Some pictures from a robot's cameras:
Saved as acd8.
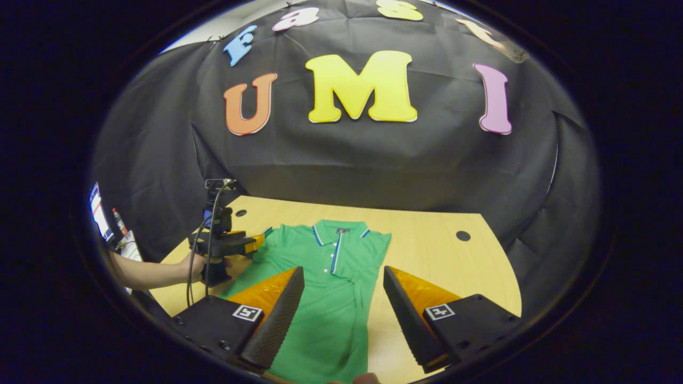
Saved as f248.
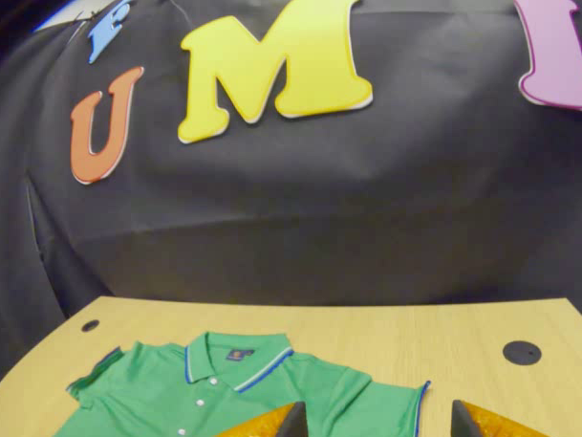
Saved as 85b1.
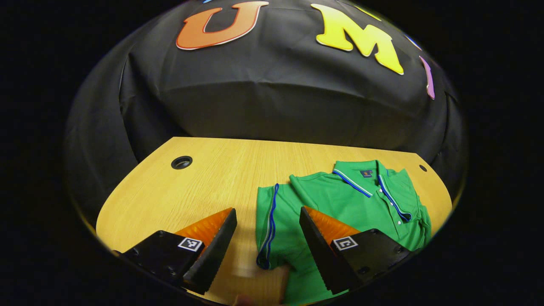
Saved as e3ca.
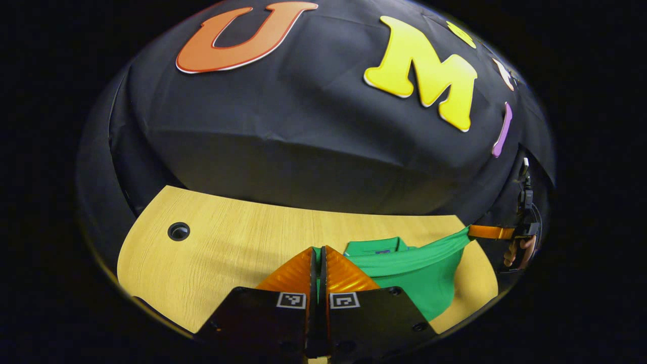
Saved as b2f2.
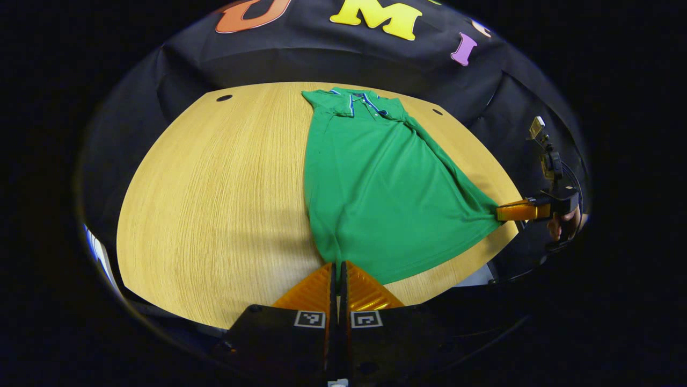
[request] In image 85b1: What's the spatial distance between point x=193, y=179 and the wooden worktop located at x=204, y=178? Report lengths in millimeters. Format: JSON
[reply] {"result_mm": 20}
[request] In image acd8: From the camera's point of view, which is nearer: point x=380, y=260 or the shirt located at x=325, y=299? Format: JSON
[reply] {"result": "shirt located at x=325, y=299"}
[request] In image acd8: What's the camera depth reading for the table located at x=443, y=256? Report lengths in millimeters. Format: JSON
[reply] {"result_mm": 386}
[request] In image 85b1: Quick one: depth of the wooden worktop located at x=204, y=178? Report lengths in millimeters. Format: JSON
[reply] {"result_mm": 207}
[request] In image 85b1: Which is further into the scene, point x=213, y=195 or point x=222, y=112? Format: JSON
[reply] {"result": "point x=222, y=112"}
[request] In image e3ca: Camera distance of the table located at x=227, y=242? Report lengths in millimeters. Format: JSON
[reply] {"result_mm": 232}
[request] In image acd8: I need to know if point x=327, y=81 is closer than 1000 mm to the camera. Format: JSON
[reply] {"result": true}
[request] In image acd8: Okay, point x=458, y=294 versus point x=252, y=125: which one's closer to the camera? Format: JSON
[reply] {"result": "point x=458, y=294"}
